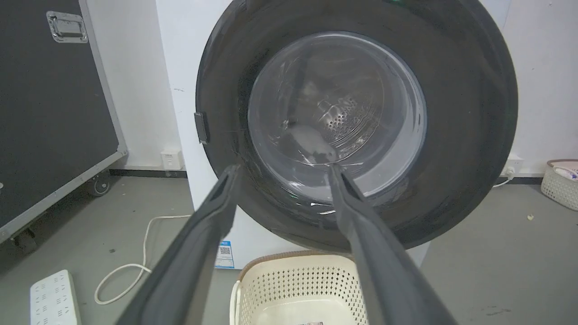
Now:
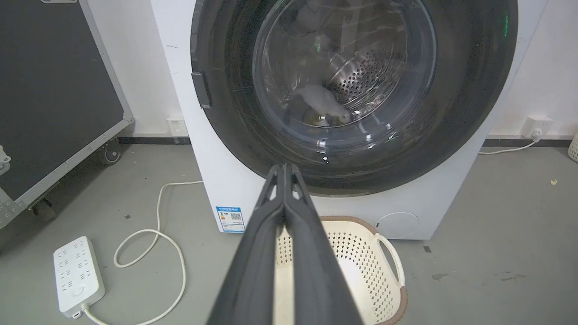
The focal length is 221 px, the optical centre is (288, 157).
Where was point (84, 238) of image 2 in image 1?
[65, 272]
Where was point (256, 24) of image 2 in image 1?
[254, 75]
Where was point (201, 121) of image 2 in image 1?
[199, 156]
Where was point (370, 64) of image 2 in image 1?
[353, 108]
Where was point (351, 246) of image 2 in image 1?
[340, 281]
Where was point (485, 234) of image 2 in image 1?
[469, 268]
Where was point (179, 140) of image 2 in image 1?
[171, 173]
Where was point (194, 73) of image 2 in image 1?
[196, 113]
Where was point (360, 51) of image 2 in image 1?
[343, 98]
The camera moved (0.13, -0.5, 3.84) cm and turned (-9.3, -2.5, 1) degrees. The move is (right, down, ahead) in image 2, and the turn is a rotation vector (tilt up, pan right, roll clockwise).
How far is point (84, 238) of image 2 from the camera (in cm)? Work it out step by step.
Same point in image 1: (65, 272)
Lens distortion: too large to triangulate
Depth by eye ≈ 66.3 cm
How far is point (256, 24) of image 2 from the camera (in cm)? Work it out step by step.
Same point in image 1: (254, 75)
Lens distortion: small
With the camera's turn undone = (254, 75) rotated by (9.3, 2.5, -1) degrees = (260, 32)
Parallax in y = 32 − 24 = 8 px, too small to triangulate
Depth by eye ≈ 34.4 cm
